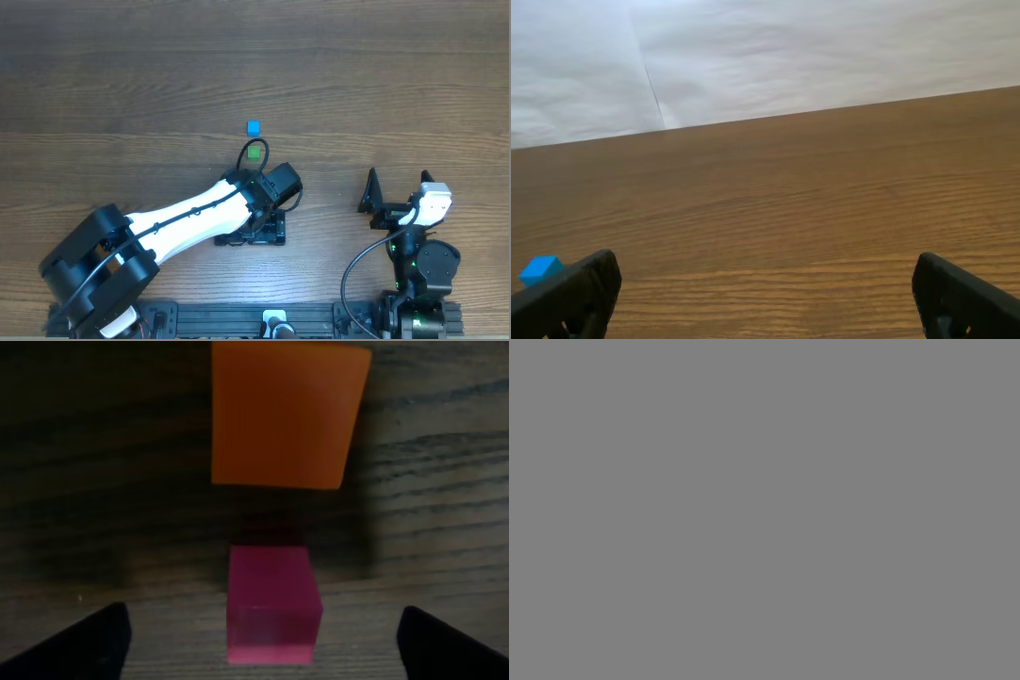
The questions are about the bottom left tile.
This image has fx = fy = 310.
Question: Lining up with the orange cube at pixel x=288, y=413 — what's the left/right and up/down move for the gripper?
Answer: right by 0.6 centimetres; up by 6.6 centimetres

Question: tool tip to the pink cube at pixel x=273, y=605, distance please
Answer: 1.8 centimetres

